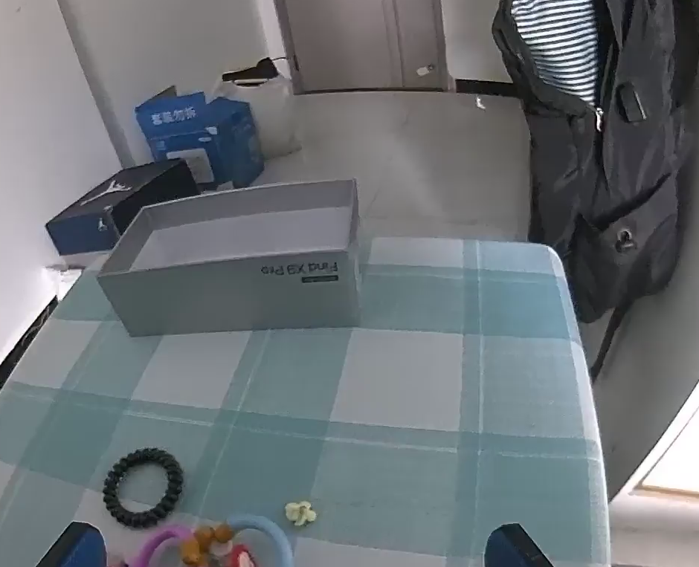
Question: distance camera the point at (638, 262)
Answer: 41.9 centimetres

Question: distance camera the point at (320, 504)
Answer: 21.1 centimetres

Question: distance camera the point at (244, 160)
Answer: 146.9 centimetres

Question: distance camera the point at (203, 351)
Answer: 30.8 centimetres

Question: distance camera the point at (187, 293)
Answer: 29.8 centimetres

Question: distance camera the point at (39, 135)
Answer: 95.9 centimetres

